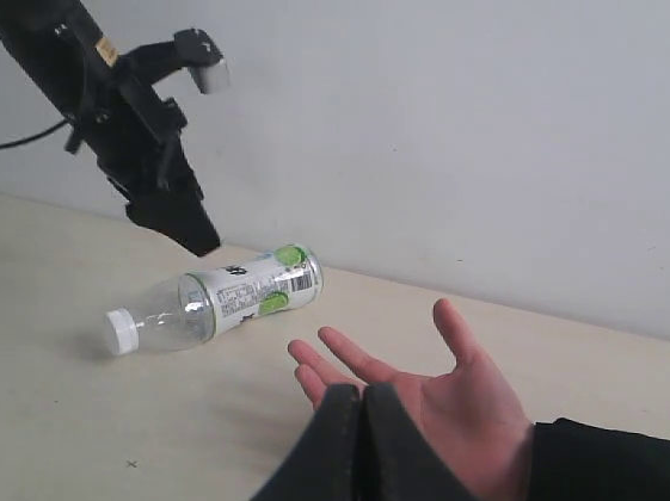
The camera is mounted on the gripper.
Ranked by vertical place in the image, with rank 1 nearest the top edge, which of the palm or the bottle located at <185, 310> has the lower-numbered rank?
The bottle.
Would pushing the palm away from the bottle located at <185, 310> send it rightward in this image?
Yes.
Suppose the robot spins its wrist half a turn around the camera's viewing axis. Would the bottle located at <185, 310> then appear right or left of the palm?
Right.
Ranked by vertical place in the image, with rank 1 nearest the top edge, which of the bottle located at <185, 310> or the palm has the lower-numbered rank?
The bottle.
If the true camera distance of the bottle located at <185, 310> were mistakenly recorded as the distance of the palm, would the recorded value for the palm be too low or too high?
Too high.
